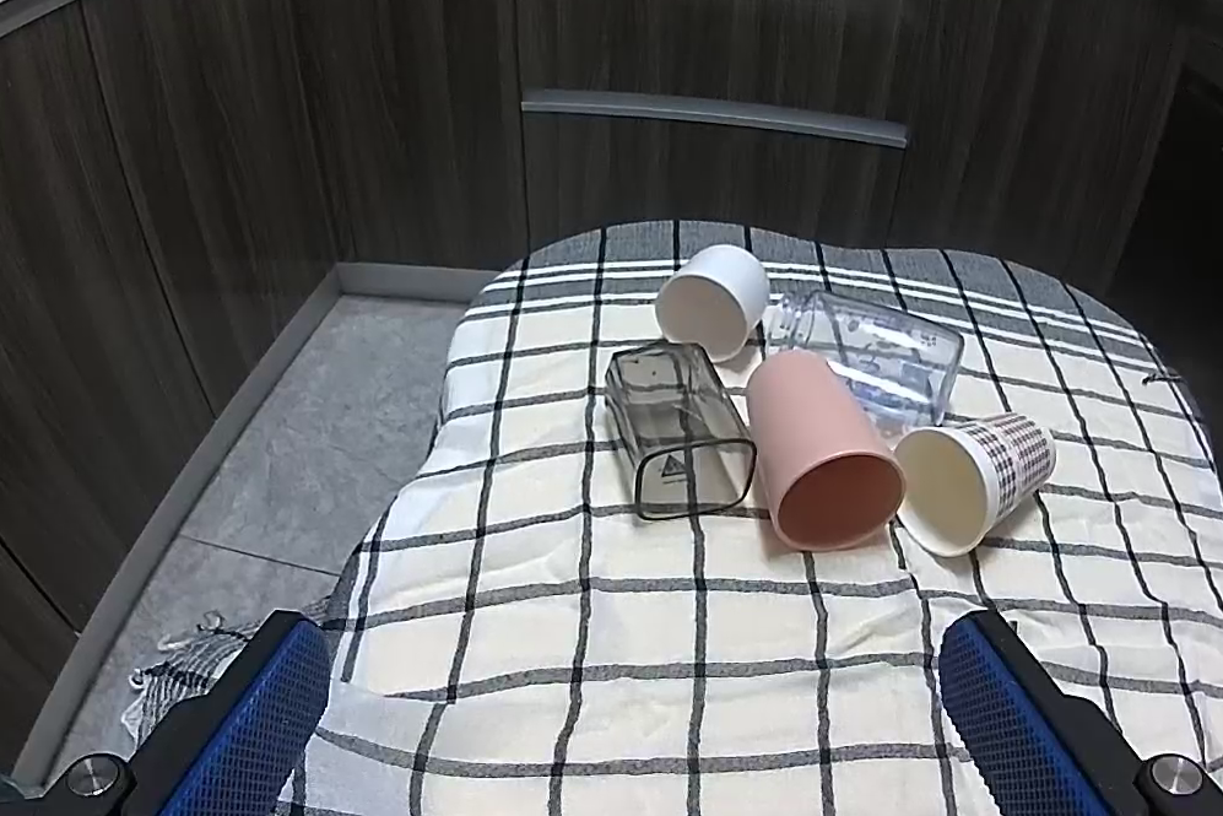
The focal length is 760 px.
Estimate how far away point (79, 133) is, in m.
0.64
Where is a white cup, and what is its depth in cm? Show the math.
Position in the image: (714, 300)
Edge pixels: (692, 343), (740, 246)
Size in the image = sqrt((740 - 692)**2 + (343 - 246)**2) = 108 px
Actual size ~ 7.5 cm
Distance = focal length * actual size / size in the image = 760 * 7.5 / 108 = 52.8 cm
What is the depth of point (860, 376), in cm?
47.4
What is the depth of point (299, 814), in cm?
23.3
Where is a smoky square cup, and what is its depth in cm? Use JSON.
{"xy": [675, 432], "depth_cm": 45.5}
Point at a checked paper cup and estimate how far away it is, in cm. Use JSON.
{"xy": [981, 475], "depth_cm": 36.0}
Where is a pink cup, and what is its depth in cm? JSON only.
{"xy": [822, 450], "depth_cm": 36.8}
